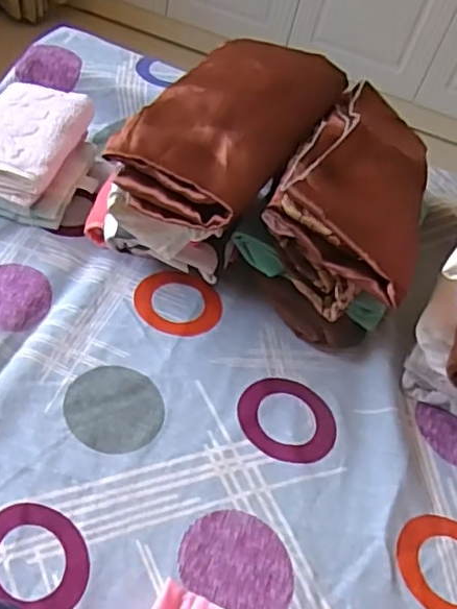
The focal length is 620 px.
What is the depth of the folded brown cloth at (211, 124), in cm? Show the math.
Opposite edges: (143, 212), (304, 52)
Real span: about 23.4 cm
Span in the image = sqrt((304 - 143)^2 + (212 - 52)^2) = 227 px
Depth = focal length * real span / span in the image = 620 * 23.4 / 227 = 63.9 cm
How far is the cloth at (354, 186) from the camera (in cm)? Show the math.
Opposite edges: (345, 91), (343, 313)
Real span: about 23.1 cm
Span in the image = sqrt((345 - 343)^2 + (313 - 91)^2) = 222 px
Depth = focal length * real span / span in the image = 620 * 23.1 / 222 = 64.5 cm
